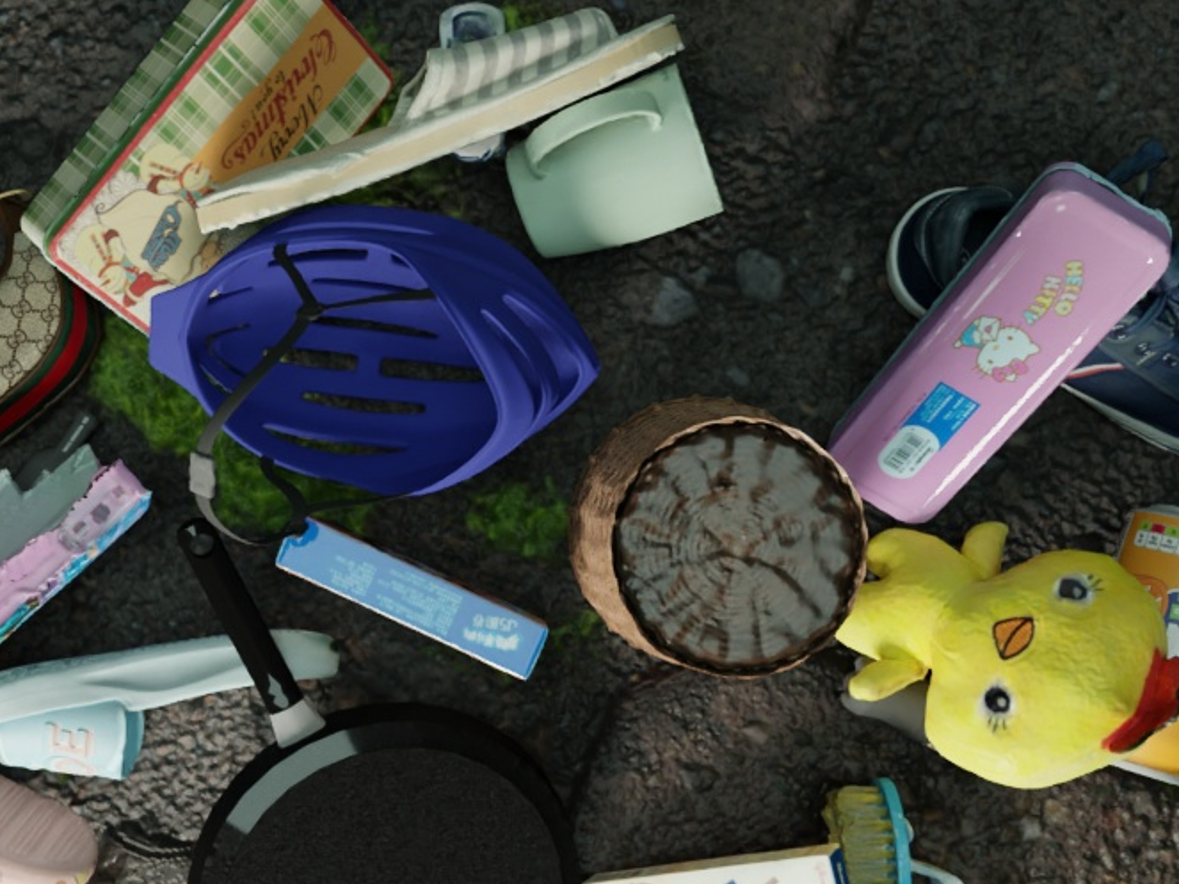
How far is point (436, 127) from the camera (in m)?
0.836
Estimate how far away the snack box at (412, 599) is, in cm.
91.7
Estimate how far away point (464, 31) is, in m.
0.918
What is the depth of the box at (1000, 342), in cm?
85.7
